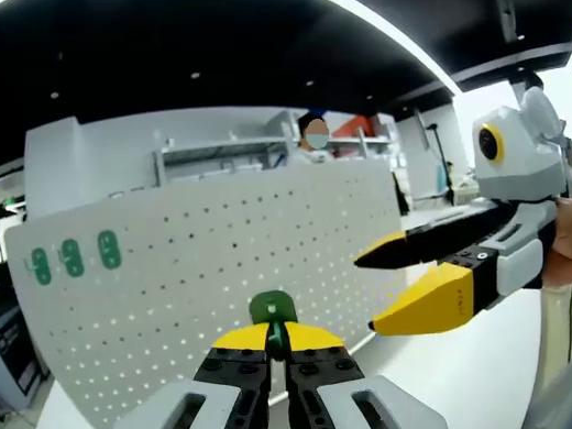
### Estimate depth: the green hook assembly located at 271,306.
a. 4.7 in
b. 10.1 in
a.

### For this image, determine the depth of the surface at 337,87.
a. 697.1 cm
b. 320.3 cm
b.

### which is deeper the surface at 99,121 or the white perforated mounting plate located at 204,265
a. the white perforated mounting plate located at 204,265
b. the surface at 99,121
b.

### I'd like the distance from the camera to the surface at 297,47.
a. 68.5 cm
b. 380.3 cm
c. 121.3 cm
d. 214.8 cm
d.

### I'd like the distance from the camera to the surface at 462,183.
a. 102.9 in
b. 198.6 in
a.

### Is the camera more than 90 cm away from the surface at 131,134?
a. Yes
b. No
a.

